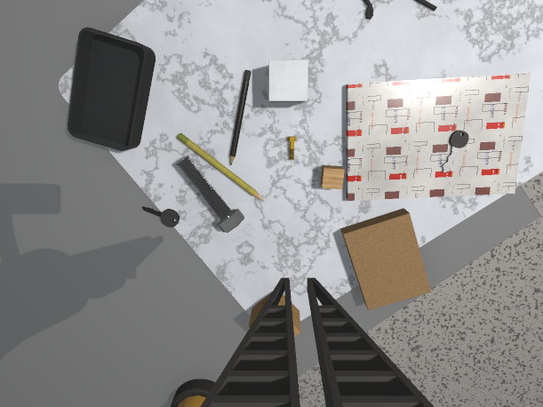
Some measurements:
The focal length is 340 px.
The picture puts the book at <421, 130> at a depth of 403 mm.
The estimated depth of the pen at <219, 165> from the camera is 429 mm.
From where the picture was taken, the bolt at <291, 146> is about 419 mm away.
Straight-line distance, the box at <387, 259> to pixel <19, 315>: 537 mm.
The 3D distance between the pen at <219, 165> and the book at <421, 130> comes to 247 mm.
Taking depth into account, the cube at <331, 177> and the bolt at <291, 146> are 62 mm apart.
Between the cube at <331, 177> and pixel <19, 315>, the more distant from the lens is pixel <19, 315>.
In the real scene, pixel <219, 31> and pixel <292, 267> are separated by 309 mm, point to point.
